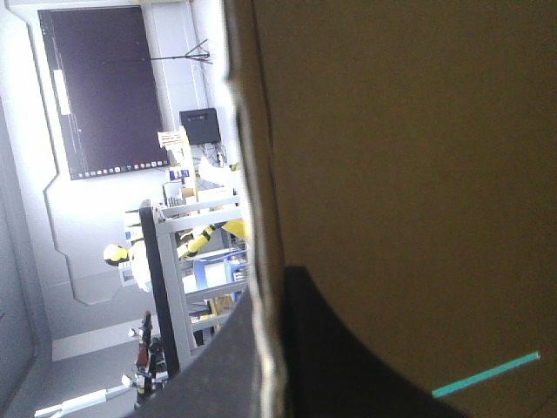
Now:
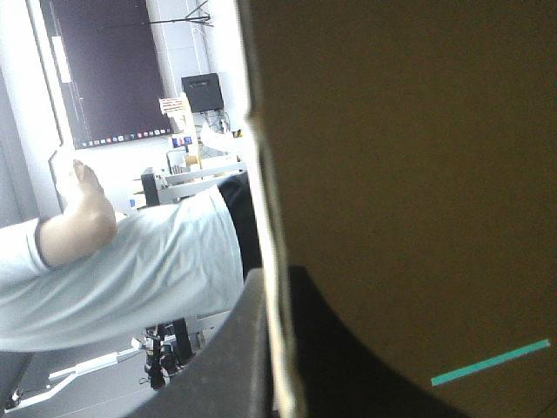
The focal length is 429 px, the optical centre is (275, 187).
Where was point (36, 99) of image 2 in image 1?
[34, 131]
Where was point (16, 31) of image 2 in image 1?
[19, 65]
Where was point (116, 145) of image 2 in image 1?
[112, 177]
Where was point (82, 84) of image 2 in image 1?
[81, 117]
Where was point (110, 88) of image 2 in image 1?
[109, 121]
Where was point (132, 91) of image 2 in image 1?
[131, 123]
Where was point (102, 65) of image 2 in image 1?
[102, 99]
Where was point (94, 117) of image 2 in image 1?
[92, 148]
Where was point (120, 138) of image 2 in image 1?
[117, 169]
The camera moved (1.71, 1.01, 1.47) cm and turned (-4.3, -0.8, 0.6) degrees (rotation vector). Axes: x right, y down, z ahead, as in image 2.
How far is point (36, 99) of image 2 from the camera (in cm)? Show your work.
Match in image 1: (34, 131)
Lens distortion: small
Without the rotation = (34, 131) rotated by (4.3, 0.8, -0.6) degrees = (38, 101)
Disparity in x = 38 - 36 = 2 px, too small to triangulate
Estimated depth ≈ 428.0 cm
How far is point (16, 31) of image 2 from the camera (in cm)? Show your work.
Match in image 1: (19, 65)
Lens distortion: small
Without the rotation = (19, 65) rotated by (4.3, 0.8, -0.6) degrees = (20, 33)
Disparity in x = 20 - 16 = 4 px, too small to triangulate
Estimated depth ≈ 417.5 cm
